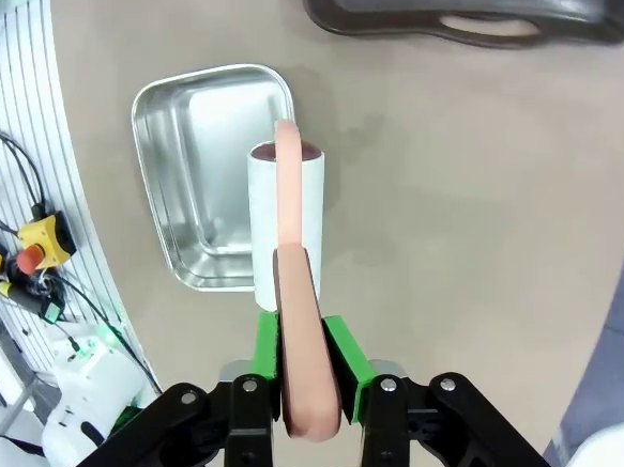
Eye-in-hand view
Weighing the spot at pixel [162, 144] against the spot at pixel [389, 20] for camera distance, the nearer is the spot at pixel [389, 20].
Weighing the spot at pixel [394, 222] against the spot at pixel [182, 22] for camera distance, the nearer is the spot at pixel [182, 22].
Weighing the spot at pixel [526, 183] against the spot at pixel [393, 354] for camera distance, the nearer is the spot at pixel [526, 183].
The spot at pixel [394, 72] has a depth from the camera of 11.4 inches.
